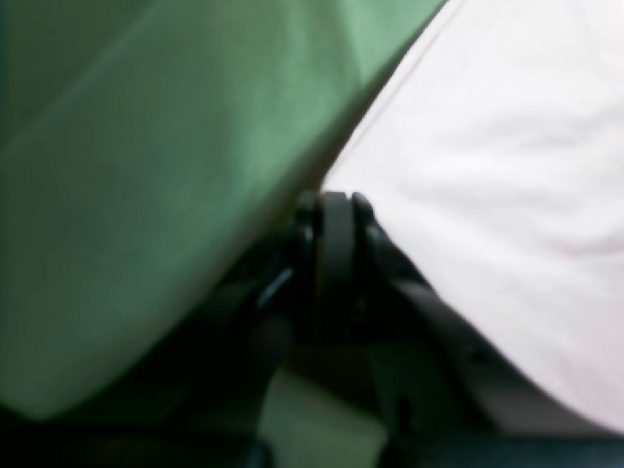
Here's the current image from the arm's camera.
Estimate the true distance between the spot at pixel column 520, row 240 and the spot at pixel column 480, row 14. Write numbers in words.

one hundred eighty-two millimetres

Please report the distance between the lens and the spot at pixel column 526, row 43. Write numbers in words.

three hundred one millimetres

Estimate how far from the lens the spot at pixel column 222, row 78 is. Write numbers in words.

two hundred twenty millimetres

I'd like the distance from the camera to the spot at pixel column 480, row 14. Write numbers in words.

two hundred eighty-nine millimetres

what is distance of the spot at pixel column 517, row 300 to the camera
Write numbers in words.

two hundred sixty-two millimetres

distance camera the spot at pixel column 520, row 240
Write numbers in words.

two hundred seventy millimetres

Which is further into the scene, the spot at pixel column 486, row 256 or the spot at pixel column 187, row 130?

the spot at pixel column 486, row 256

